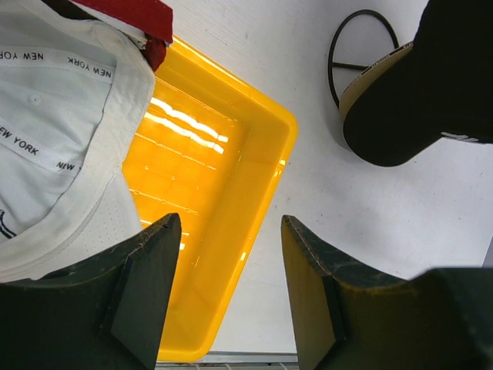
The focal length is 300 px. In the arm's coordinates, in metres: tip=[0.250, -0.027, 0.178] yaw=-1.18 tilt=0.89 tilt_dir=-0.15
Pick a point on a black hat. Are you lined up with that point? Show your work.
Black hat: pixel (431, 85)
Going straight down, the gripper lands at: (144, 184)
Gap right in the image: about 0.217 m
Gap up in the image: about 0.089 m
Image right, in the arm's axes = (cos(yaw), sin(yaw)) = (cos(-1.18), sin(-1.18)) = (0.381, -0.925)
Image up, in the arm's axes = (-sin(yaw), cos(yaw)) = (0.925, 0.381)
Move = gap right * image right + gap up * image up = 0.217 * (0.381, -0.925) + 0.089 * (0.925, 0.381) = (0.165, -0.167) m
Target = tip + move = (0.250, -0.027) + (0.165, -0.167) = (0.415, -0.194) m
Length of the move = sqrt(0.165^2 + (-0.167)^2) = 0.235 m
Lined up (within 0.02 m)? 0.235 >= 0.02, so no
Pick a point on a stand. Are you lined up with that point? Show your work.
Stand: pixel (331, 65)
Going straight down, the gripper lands at: (144, 184)
Gap right in the image: about 0.230 m
Gap up in the image: about 0.133 m
Image right, in the arm's axes = (cos(yaw), sin(yaw)) = (cos(-1.18), sin(-1.18)) = (0.381, -0.925)
Image up, in the arm's axes = (-sin(yaw), cos(yaw)) = (0.925, 0.381)
Move = gap right * image right + gap up * image up = 0.230 * (0.381, -0.925) + 0.133 * (0.925, 0.381) = (0.211, -0.162) m
Target = tip + move = (0.250, -0.027) + (0.211, -0.162) = (0.461, -0.189) m
Length of the move = sqrt(0.211^2 + (-0.162)^2) = 0.266 m
Lined up (within 0.02 m)? 0.266 >= 0.02, so no
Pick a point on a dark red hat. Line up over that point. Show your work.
Dark red hat: pixel (135, 15)
Going straight down, the gripper lands at: (144, 184)
Gap right in the image: about -0.034 m
Gap up in the image: about 0.098 m
Image right, in the arm's axes = (cos(yaw), sin(yaw)) = (cos(-1.18), sin(-1.18)) = (0.381, -0.925)
Image up, in the arm's axes = (-sin(yaw), cos(yaw)) = (0.925, 0.381)
Move = gap right * image right + gap up * image up = -0.034 * (0.381, -0.925) + 0.098 * (0.925, 0.381) = (0.078, 0.069) m
Target = tip + move = (0.250, -0.027) + (0.078, 0.069) = (0.328, 0.042) m
Length of the move = sqrt(0.078^2 + 0.069^2) = 0.104 m
Lined up before moving (within 0.02 m)? 0.104 >= 0.02, so no
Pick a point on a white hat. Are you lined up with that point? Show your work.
White hat: pixel (54, 122)
Going straight down, the gripper lands at: (144, 184)
Gap right in the image: about -0.071 m
Gap up in the image: about 0.054 m
Image right, in the arm's axes = (cos(yaw), sin(yaw)) = (cos(-1.18), sin(-1.18)) = (0.381, -0.925)
Image up, in the arm's axes = (-sin(yaw), cos(yaw)) = (0.925, 0.381)
Move = gap right * image right + gap up * image up = -0.071 * (0.381, -0.925) + 0.054 * (0.925, 0.381) = (0.023, 0.086) m
Target = tip + move = (0.250, -0.027) + (0.023, 0.086) = (0.273, 0.059) m
Length of the move = sqrt(0.023^2 + 0.086^2) = 0.089 m
Lined up (within 0.02 m)? 0.089 >= 0.02, so no
